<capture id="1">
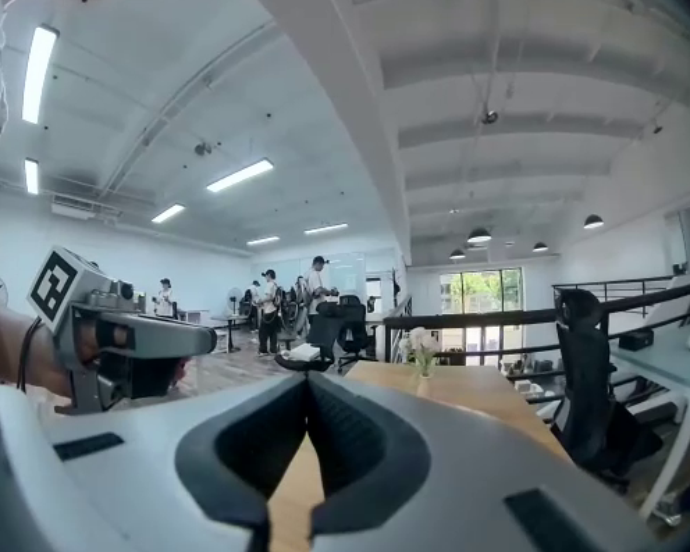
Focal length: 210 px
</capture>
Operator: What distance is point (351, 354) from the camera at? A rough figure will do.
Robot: approx. 316 cm
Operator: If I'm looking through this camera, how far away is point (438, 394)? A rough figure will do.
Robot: approx. 81 cm
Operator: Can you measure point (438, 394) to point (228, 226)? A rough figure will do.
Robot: approx. 655 cm
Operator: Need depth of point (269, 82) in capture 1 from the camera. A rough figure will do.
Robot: approx. 185 cm
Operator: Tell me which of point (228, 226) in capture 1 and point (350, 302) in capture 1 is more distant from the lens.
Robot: point (228, 226) in capture 1
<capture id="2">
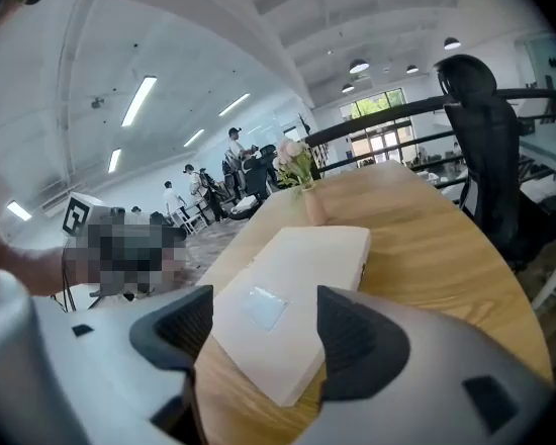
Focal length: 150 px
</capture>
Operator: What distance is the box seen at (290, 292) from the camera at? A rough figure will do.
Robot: approx. 25 cm
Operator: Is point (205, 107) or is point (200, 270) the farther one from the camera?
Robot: point (205, 107)
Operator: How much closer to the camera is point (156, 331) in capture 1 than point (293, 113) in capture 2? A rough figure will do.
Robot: 419 cm
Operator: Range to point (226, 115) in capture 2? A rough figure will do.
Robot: approx. 460 cm
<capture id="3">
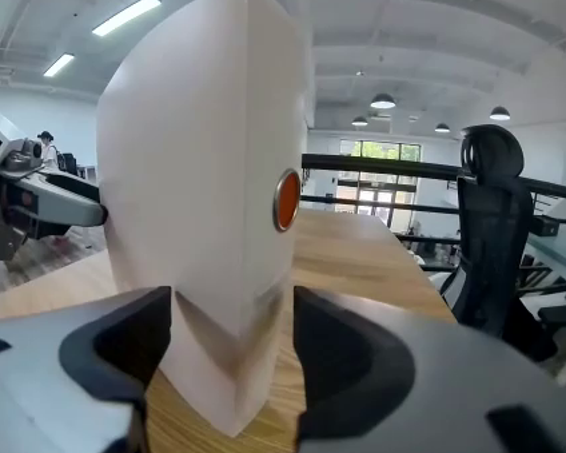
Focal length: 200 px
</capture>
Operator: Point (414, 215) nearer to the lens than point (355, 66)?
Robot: no
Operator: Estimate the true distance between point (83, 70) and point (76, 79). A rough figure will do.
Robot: approx. 34 cm
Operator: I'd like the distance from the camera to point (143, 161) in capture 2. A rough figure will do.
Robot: approx. 387 cm
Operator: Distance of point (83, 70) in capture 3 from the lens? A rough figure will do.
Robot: approx. 242 cm
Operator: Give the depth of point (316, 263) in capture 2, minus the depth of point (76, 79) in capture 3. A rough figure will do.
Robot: -208 cm
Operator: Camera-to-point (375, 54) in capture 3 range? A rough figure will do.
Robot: approx. 361 cm
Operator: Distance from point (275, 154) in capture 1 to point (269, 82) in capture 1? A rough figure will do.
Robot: approx. 150 cm
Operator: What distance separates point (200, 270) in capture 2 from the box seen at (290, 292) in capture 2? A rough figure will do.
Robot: approx. 221 cm
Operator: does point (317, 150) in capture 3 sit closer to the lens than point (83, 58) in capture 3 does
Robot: no
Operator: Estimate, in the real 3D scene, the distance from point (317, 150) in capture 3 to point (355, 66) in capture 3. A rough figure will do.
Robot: approx. 329 cm
